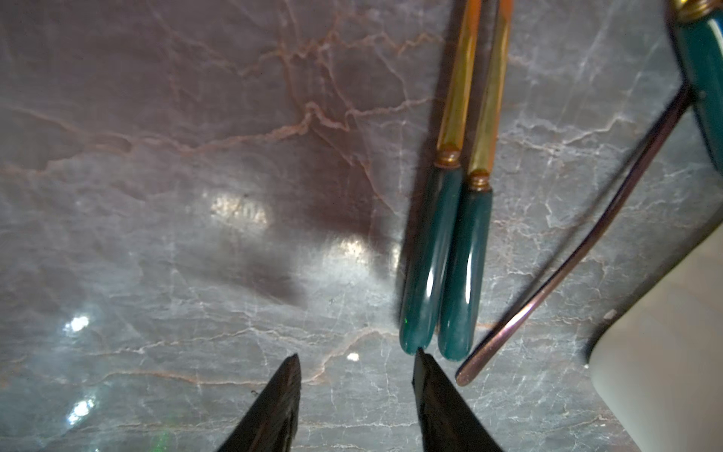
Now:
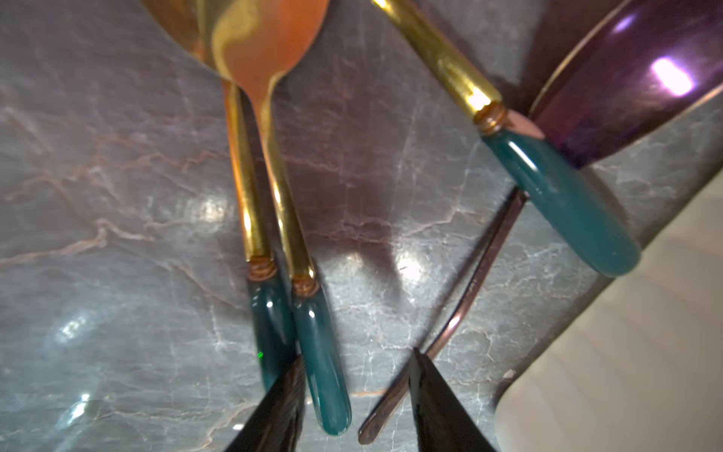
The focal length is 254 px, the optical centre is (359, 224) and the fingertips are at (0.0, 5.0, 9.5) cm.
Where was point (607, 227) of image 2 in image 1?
out of view
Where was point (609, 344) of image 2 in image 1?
out of view
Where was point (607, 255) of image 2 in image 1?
out of view
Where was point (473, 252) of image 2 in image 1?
[619, 168]
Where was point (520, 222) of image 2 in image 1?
[669, 136]
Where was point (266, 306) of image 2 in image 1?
[443, 199]
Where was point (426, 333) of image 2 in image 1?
[551, 258]
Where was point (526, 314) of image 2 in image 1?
[645, 244]
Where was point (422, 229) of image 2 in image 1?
[581, 137]
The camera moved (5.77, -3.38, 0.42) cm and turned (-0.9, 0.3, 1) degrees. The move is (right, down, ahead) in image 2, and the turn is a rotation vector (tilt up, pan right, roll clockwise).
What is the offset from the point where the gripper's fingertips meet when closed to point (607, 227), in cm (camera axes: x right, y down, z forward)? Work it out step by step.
In image 1: out of view, so can't triangulate
Estimated depth ≈ 7.7 cm
Right of the camera = (x − centre x) × depth / focal length = (607 − 359) × 7.7 / 254 = 7.5 cm
Down from the camera = (y − centre y) × depth / focal length = (227 − 224) × 7.7 / 254 = 0.1 cm
From the fingertips = (right, down, depth) − fingertips = (7.5, 0.1, 7.7) − (0.0, 5.0, 9.5) = (7.5, -4.9, -1.8) cm
Would the fingertips close on that exact spot? no
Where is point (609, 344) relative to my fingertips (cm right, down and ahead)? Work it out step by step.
In image 1: out of view, so can't triangulate
Estimated depth ≈ 9.9 cm
Right of the camera ≈ 9.8 cm
Down from the camera ≈ 4.4 cm
From the fingertips = (right, down, depth) − fingertips = (9.8, 4.4, 9.9) − (0.0, 5.0, 9.5) = (9.8, -0.6, 0.4) cm
Would the fingertips close on that exact spot? no
